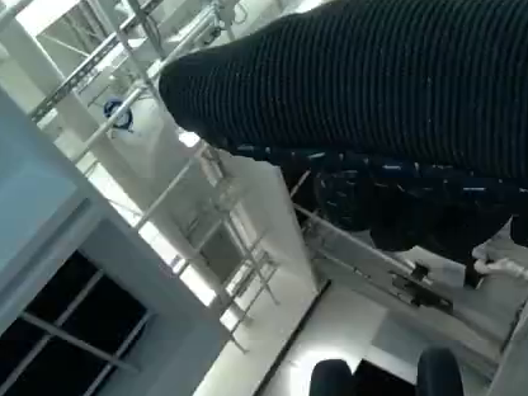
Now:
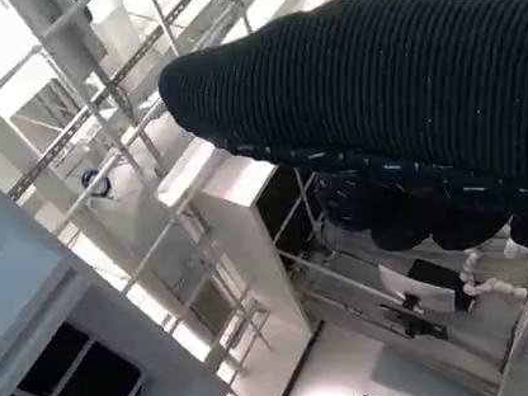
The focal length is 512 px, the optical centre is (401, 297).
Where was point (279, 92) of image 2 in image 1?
on the gripper
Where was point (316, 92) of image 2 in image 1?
on the gripper
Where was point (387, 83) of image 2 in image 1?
on the gripper
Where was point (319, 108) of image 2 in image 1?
on the gripper
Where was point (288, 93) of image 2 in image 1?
on the gripper
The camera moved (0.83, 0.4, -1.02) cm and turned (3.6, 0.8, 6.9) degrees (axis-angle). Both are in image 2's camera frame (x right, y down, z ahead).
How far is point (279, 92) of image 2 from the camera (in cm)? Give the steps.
In image 1: it moves with the camera, so can't triangulate
Depth: about 7.8 cm
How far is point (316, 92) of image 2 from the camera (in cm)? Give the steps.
In image 1: it moves with the camera, so can't triangulate
Depth: about 7.6 cm
